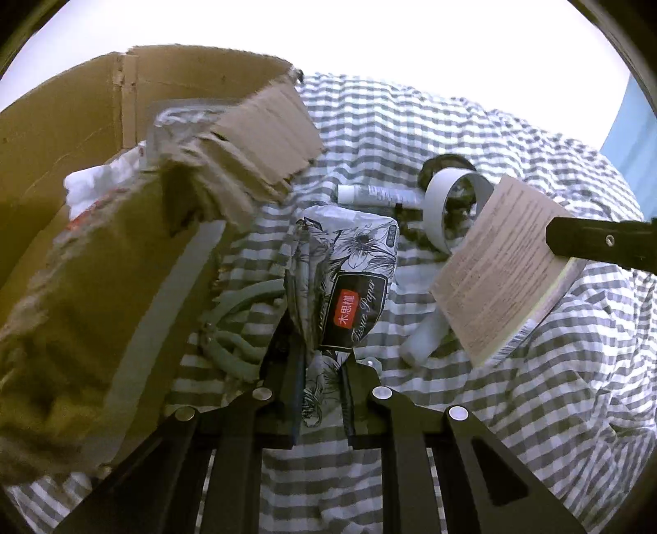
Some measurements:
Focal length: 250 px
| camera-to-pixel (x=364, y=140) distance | 10 in |
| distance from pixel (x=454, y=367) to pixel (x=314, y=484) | 5 in |
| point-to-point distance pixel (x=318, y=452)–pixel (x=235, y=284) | 5 in |
